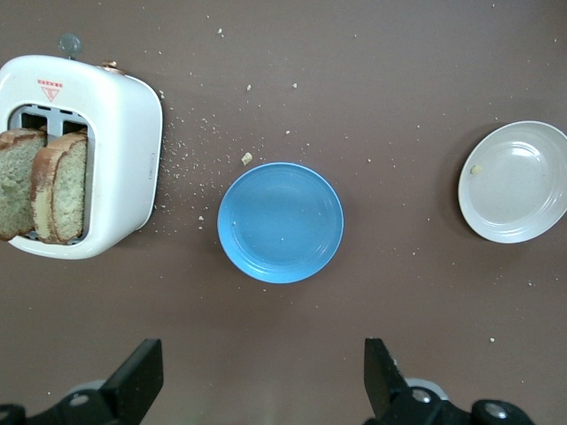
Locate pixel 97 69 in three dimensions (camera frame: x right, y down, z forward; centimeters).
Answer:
(-20.4, -15.9, 36.7)

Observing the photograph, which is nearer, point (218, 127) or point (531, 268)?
point (218, 127)

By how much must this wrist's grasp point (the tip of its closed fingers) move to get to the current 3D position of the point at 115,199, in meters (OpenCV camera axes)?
(-0.187, -0.082, 0.231)

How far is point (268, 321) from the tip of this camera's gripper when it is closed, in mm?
468

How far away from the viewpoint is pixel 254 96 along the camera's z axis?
1.699ft

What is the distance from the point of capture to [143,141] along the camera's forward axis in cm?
44.5

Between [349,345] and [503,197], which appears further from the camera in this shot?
[349,345]

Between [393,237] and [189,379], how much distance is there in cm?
45.5

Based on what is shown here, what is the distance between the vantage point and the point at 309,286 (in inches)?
23.65

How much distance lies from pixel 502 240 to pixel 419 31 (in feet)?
1.189

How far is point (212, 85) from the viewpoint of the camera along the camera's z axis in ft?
1.675

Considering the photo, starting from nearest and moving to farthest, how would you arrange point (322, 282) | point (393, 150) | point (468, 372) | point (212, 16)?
1. point (212, 16)
2. point (393, 150)
3. point (322, 282)
4. point (468, 372)

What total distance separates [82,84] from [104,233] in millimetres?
162

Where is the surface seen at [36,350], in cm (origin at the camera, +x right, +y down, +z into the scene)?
(-44.3, 23.8, 60.5)

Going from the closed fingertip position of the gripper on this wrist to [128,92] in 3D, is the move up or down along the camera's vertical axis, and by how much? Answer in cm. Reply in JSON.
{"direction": "up", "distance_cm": 20.6}

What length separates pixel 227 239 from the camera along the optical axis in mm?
553

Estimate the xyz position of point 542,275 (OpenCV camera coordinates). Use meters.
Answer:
(0.466, 0.108, 0.618)

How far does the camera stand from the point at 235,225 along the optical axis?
22.06 inches

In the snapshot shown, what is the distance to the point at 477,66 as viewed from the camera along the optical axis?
0.524m

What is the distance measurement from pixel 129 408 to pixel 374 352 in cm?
9.2

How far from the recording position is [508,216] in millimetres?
577

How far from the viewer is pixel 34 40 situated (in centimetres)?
48.4

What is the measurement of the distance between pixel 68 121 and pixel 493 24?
0.595 m

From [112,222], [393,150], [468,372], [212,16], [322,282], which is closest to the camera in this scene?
[112,222]

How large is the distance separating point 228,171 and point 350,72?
0.790 ft

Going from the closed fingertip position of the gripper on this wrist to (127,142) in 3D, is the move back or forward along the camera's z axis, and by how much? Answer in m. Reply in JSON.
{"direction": "forward", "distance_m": 0.231}

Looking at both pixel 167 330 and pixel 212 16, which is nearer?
pixel 212 16
